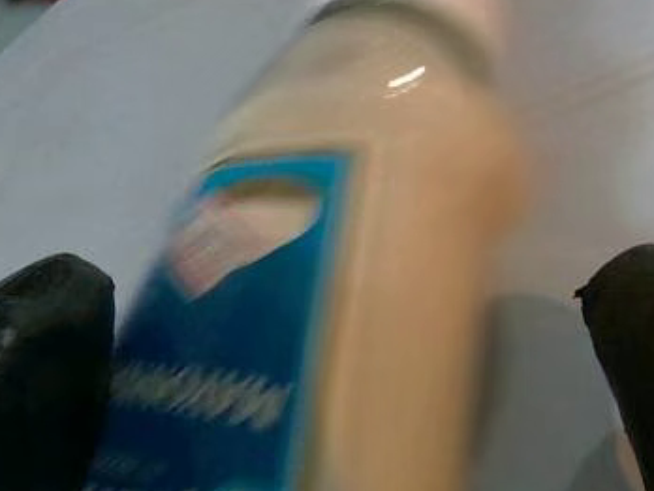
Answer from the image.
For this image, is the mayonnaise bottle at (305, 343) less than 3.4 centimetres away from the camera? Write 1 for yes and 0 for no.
0

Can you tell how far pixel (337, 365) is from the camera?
Close to 8 centimetres.

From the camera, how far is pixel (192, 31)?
23 centimetres from the camera.

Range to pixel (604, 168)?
Around 14 centimetres.

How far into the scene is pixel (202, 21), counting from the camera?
Close to 23 centimetres.

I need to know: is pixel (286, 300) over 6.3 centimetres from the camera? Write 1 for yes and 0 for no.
1

